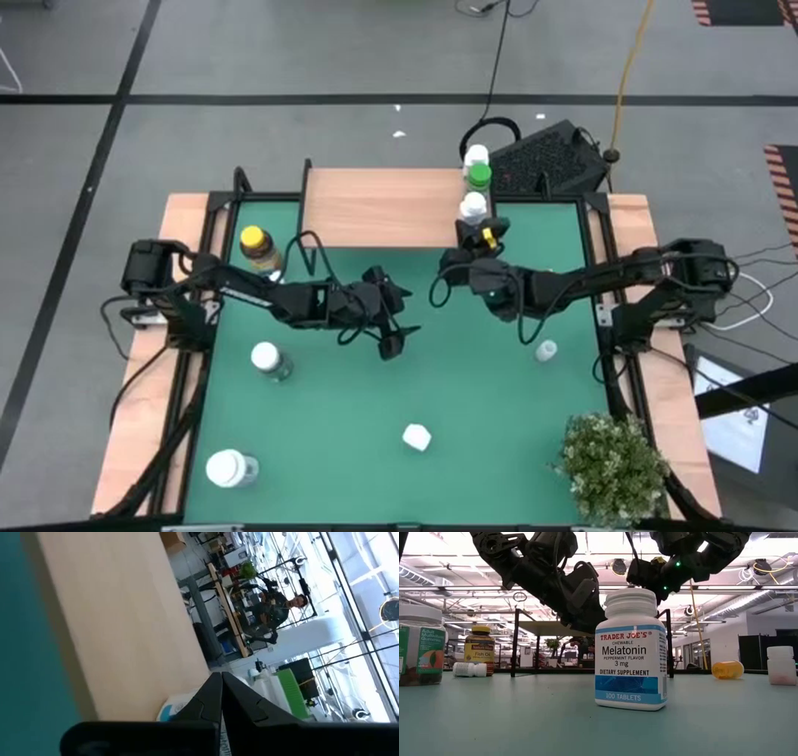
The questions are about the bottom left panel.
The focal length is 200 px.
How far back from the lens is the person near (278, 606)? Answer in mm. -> 2739
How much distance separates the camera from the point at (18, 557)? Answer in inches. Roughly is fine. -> 4
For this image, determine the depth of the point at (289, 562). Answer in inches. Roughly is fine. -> 128
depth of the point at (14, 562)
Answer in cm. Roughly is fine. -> 10
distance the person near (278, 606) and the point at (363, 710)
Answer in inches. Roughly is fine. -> 81
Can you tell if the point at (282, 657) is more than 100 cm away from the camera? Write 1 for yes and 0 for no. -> 1
